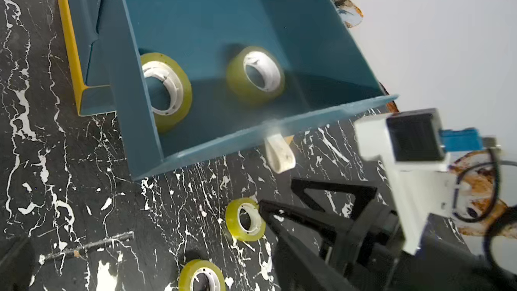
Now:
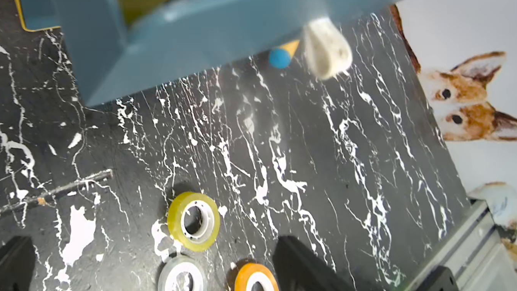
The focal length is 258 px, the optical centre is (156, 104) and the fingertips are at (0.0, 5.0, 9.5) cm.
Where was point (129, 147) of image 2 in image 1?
[148, 213]
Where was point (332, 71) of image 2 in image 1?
[282, 168]
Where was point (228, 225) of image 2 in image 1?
out of view
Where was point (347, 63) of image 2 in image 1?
[292, 164]
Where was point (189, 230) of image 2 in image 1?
out of view
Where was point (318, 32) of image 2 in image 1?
[272, 143]
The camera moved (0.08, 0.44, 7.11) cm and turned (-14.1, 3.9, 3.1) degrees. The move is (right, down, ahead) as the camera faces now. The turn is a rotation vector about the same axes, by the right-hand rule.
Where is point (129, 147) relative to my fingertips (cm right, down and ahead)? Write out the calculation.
Match in image 1: (148, 213)
Lens distortion: small
With the camera's turn undone = (148, 213) rotated by (14.1, -3.9, -3.1) degrees = (135, 145)
Shift in x = 135 - 129 = 6 px, too small to triangulate
Depth by eye: about 25.1 cm
Right of the camera: about -2.6 cm
Down from the camera: about 4.0 cm
From the fingertips = (right, down, depth) - fingertips = (-2.6, 4.0, 25.1) - (0.0, 5.0, 9.5) = (-2.6, -1.0, 15.6) cm
If I closed now, would that point be between the fingertips? no
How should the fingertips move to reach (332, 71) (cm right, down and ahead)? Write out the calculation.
Match in image 1: (282, 168)
Lens distortion: small
With the camera's turn undone = (282, 168) rotated by (14.1, -3.9, -3.1) degrees = (259, 96)
Shift in x = 259 - 332 = -73 px
Pixels from centre = 259 - 156 = 103 px
Depth = (focal length * move right - pixels from centre * move ahead) / shift = (258 * 0.08 - 103 * 7.11) / (-73) = (20.64 - 732.33) / (-73) = -711.69 / (-73) = 9.7 cm
Right of the camera = (x - centre x) * depth / focal length = (332 - 156) * 9.7 / 258 = 6.6 cm
Down from the camera = (y - centre y) * depth / focal length = (71 - 104) * 9.7 / 258 = -1.2 cm
From the fingertips = (right, down, depth) - fingertips = (6.6, -1.2, 9.7) - (0.0, 5.0, 9.5) = (6.6, -6.2, 0.2) cm
If I closed now, would that point be between the fingertips? no
